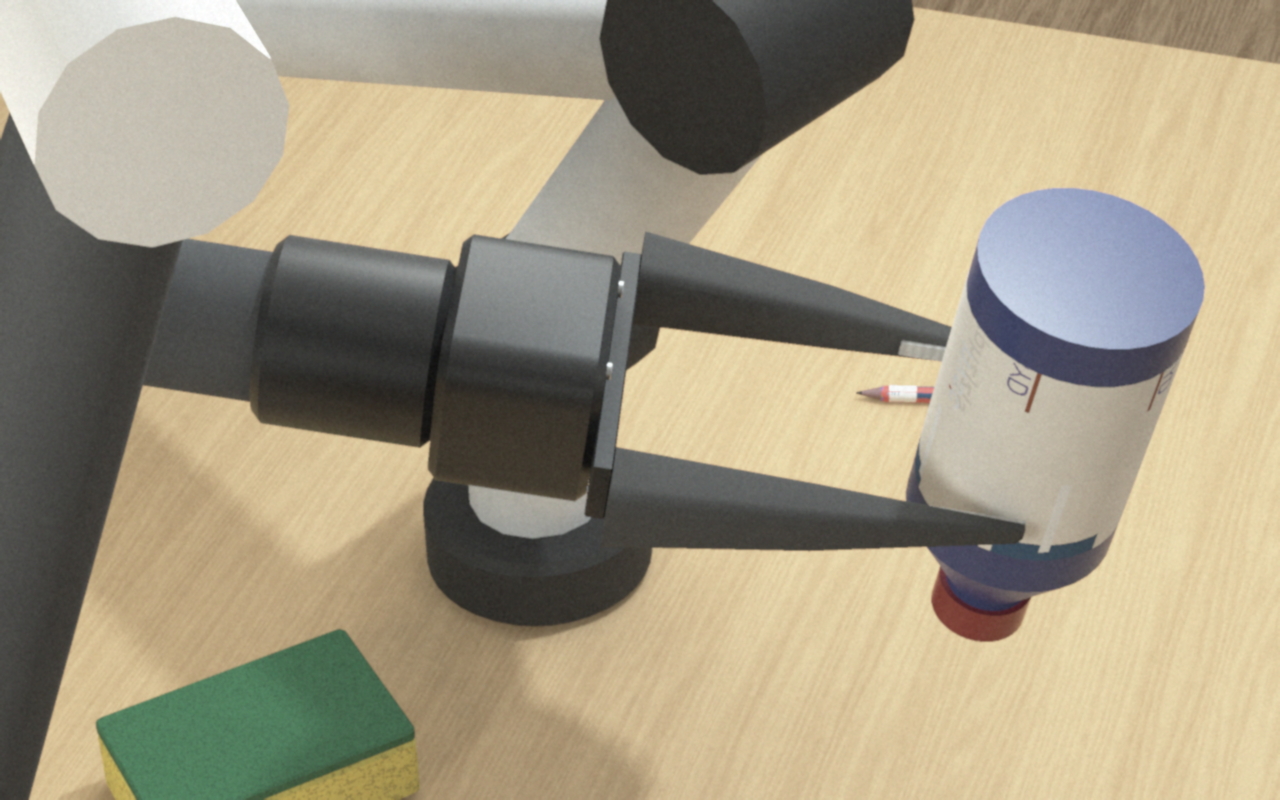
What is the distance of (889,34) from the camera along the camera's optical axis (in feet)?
3.175

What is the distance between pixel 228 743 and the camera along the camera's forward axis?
108.4 cm

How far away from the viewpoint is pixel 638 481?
31.20 inches

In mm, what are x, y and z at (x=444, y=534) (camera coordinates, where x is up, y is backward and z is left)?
(-56, -1181, 82)

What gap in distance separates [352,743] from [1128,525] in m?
0.364

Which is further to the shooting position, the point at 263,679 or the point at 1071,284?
the point at 263,679

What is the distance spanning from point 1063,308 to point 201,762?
44.7 cm

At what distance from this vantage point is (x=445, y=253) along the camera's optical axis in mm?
1407

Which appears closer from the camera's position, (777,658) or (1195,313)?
(1195,313)

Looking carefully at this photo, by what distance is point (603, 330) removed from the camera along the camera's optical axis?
80.8 centimetres

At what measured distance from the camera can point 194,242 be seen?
82.6cm

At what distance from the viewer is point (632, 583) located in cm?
119.4

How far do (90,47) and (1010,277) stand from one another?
281 mm

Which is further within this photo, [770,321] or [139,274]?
[770,321]

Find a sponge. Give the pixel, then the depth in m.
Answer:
(267, 733), 1.088 m

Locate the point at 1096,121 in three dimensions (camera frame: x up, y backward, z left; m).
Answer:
(0.147, -1.494, -0.241)

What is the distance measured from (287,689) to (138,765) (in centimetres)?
6.7

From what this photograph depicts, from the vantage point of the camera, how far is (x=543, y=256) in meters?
0.826
